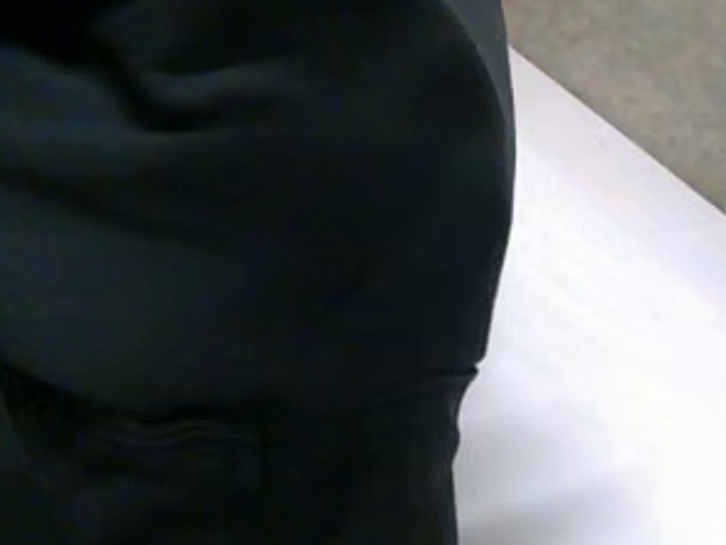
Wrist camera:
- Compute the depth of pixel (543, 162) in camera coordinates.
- 22.1 in
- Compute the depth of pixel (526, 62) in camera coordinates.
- 30.0 in
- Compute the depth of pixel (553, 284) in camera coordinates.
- 16.5 in
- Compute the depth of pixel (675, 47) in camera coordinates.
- 27.1 in
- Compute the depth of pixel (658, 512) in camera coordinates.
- 11.9 in
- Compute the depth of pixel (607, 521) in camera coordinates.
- 11.3 in
